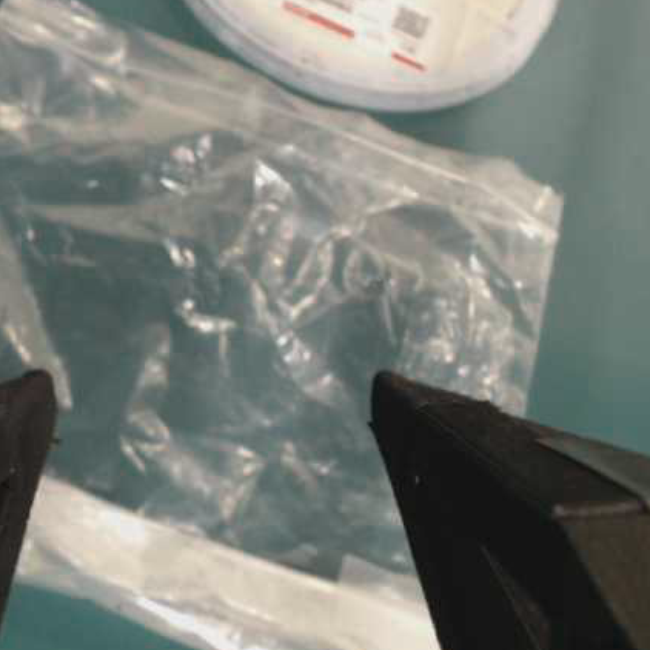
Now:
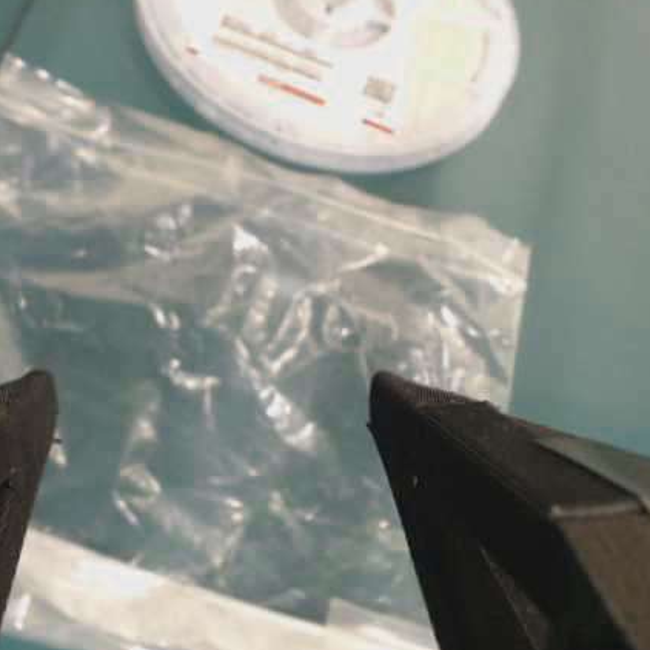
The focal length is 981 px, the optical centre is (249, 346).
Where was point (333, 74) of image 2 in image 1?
[362, 4]
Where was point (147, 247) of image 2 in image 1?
[162, 180]
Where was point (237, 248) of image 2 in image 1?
[259, 185]
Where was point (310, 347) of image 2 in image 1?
[331, 293]
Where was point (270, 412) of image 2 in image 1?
[287, 359]
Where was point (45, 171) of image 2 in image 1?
[57, 96]
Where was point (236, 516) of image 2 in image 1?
[248, 467]
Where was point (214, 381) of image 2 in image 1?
[230, 324]
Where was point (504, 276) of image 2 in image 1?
[535, 225]
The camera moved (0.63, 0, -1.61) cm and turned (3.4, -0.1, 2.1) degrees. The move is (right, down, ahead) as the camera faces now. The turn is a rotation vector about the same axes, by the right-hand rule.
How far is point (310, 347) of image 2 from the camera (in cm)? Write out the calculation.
Same point in image 1: (331, 293)
Lens distortion: small
Corrected for the turn = (331, 293) rotated by (-3.4, 0.1, -2.1) degrees = (332, 348)
Disparity in x = 332 - 310 = 22 px
Pixels from centre = 332 - 249 = 83 px
Depth = (focal length * move right - pixels from centre * move ahead) / disparity = (981 * 0.63 - 83 * (-1.61)) / 22 = (618.03 - (-133.63)) / 22 = 751.66 / 22 = 34.2 cm
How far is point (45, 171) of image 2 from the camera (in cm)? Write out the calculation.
Same point in image 1: (57, 96)
Lens distortion: small
Corrected for the turn = (57, 96) rotated by (-3.4, 0.1, -2.1) degrees = (53, 164)
Disparity in x = 53 - 45 = 8 px, too small to triangulate
Estimated depth: about 36.2 cm
